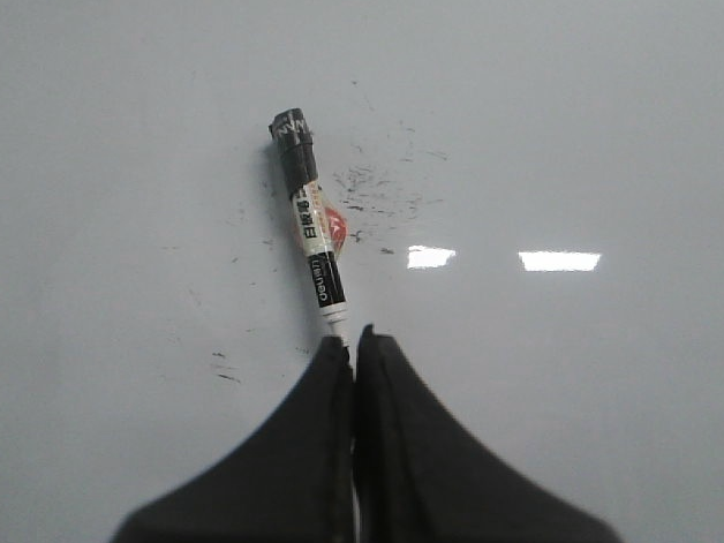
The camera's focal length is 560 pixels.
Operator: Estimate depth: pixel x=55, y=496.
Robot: 323 millimetres
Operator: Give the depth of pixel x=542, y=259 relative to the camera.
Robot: 329 millimetres
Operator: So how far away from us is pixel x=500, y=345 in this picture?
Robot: 331 millimetres
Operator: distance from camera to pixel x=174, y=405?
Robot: 323 millimetres
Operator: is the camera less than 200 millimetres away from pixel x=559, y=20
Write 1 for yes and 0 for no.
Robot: 0
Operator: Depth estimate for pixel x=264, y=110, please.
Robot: 327 millimetres
